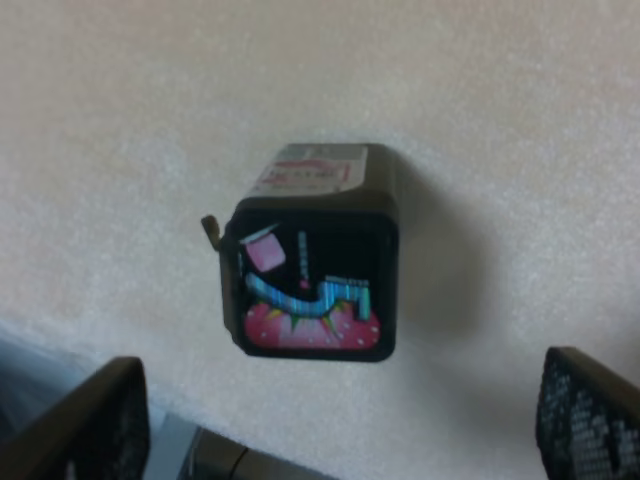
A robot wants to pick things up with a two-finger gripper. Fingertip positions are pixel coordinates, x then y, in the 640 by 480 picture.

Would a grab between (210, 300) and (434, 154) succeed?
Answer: Yes

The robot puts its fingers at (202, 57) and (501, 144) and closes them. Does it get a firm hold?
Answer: No

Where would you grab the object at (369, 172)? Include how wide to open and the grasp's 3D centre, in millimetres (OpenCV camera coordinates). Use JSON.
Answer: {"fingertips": [[196, 241], [434, 247]], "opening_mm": 69, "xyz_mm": [-1, 0, 174]}

